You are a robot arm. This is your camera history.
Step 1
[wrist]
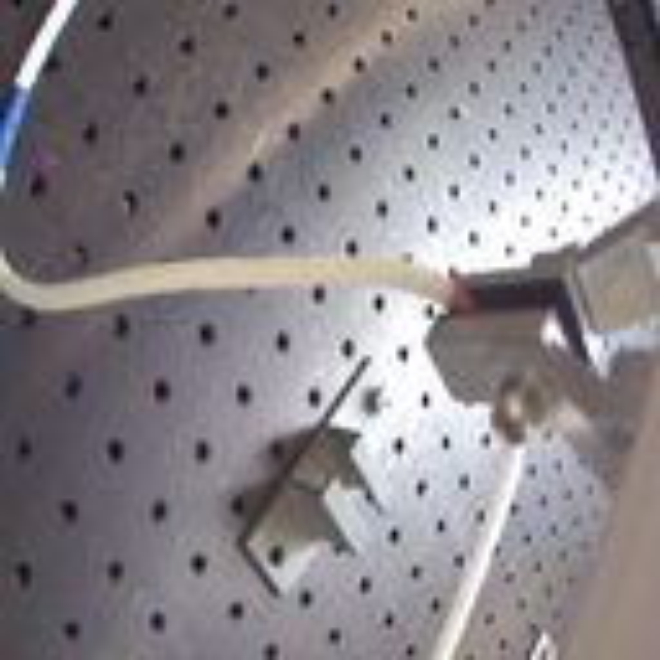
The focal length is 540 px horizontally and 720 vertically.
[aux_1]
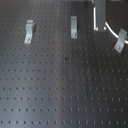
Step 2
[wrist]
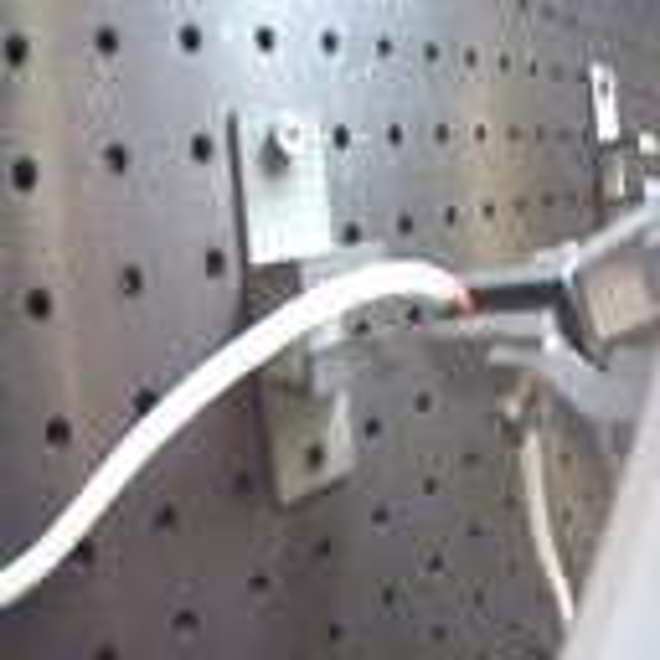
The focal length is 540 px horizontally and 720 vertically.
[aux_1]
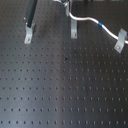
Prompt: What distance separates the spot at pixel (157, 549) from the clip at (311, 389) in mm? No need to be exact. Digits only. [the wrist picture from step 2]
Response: 55

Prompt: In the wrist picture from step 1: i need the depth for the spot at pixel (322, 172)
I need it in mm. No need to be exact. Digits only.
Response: 241

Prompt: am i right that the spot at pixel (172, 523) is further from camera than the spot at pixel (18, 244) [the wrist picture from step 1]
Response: yes

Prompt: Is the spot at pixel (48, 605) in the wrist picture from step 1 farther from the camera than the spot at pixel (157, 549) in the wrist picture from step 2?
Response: yes

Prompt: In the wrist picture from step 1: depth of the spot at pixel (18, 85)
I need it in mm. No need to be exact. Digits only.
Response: 157

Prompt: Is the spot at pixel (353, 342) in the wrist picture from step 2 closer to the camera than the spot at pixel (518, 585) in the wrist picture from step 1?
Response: yes

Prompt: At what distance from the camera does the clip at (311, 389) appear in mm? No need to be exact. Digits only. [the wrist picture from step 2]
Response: 136

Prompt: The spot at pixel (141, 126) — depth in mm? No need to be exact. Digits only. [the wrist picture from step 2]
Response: 135

